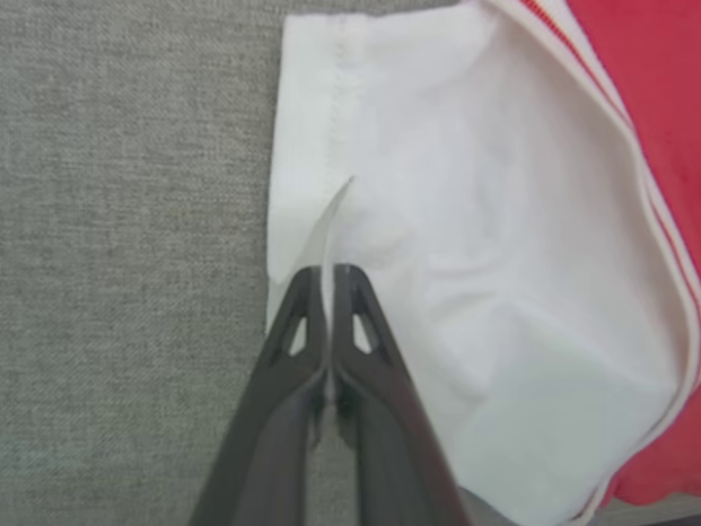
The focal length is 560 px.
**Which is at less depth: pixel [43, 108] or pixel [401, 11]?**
Pixel [43, 108]

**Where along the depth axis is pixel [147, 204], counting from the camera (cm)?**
11.8 cm

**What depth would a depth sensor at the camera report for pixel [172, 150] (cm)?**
11.9 cm

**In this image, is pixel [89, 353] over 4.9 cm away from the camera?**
Yep

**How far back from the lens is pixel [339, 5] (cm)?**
12.7 cm

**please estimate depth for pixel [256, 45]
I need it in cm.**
12.2 cm

